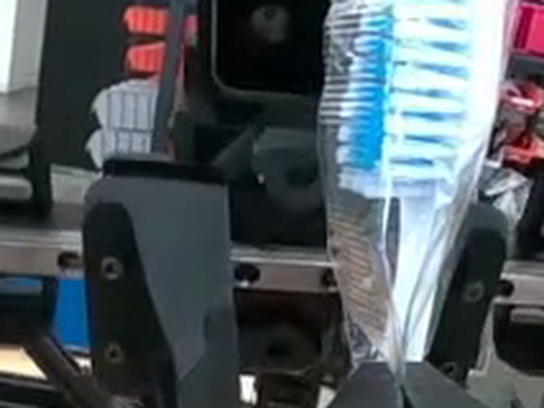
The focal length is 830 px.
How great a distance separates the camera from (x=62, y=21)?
12.702 feet

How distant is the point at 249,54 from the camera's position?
18.9cm

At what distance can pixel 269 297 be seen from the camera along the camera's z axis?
0.20 metres

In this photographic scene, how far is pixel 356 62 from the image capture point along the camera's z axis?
0.348ft

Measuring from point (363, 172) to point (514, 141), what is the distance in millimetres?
2277

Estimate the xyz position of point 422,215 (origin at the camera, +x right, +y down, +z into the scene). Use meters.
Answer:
(0.019, 0.002, 0.103)

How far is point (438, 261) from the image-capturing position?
0.345 feet

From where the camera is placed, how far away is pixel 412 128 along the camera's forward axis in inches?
4.06

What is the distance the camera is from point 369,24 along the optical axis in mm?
106

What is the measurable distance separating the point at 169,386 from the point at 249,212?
50 millimetres

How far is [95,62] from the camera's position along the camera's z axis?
379.9 cm

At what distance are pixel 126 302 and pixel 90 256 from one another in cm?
1.2

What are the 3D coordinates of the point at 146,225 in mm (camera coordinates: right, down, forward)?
(-25, 5, 167)

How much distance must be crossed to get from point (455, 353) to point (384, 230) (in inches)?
3.60

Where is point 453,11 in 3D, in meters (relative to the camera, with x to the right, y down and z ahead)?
(0.023, -0.024, 0.106)

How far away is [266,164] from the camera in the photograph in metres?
0.19
